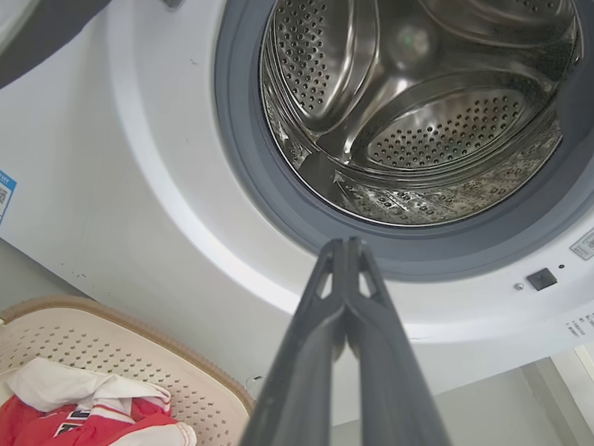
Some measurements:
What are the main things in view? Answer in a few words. Washing machine, laundry basket, clothes, gripper
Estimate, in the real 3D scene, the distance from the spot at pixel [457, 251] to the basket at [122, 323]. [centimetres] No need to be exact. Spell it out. thirty-five centimetres
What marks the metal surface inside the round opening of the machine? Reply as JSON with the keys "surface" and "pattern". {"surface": "metal drum", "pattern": "small round holes"}
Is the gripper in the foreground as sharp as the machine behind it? No, the gripper looks blurrier than the machine behind it.
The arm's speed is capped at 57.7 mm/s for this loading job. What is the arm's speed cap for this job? The arm's speed is capped at 57.7 mm/s.
